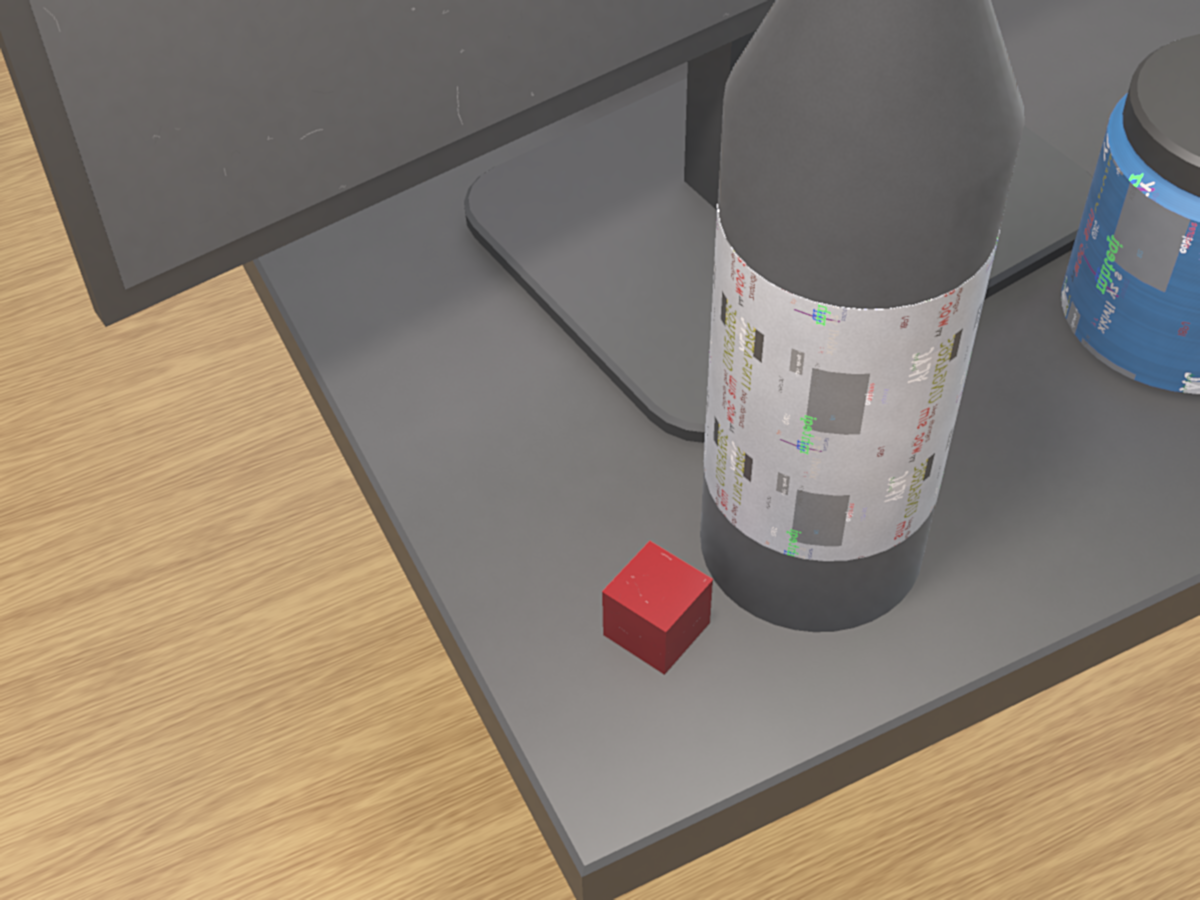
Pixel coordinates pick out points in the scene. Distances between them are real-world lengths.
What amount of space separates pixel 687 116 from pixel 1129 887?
33.78 inches

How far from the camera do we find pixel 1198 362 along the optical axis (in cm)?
58.0

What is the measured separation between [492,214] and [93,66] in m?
0.24

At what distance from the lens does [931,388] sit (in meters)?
0.45

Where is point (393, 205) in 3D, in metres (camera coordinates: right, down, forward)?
(-0.085, -0.100, 0.672)

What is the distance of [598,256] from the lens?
637 millimetres

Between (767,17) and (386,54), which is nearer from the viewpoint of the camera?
(767,17)

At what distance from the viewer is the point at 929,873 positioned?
1266 millimetres

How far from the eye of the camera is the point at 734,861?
127.4 cm

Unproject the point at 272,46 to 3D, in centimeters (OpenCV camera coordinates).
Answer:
(-9.1, -11.3, 45.7)

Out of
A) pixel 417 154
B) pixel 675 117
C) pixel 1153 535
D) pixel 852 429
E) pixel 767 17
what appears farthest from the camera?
pixel 675 117

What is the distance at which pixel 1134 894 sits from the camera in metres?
1.25

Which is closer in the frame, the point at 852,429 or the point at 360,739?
the point at 852,429

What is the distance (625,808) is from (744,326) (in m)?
0.15

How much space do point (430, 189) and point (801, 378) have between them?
0.911 ft

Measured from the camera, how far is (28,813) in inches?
51.55

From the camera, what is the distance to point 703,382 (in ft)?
1.95
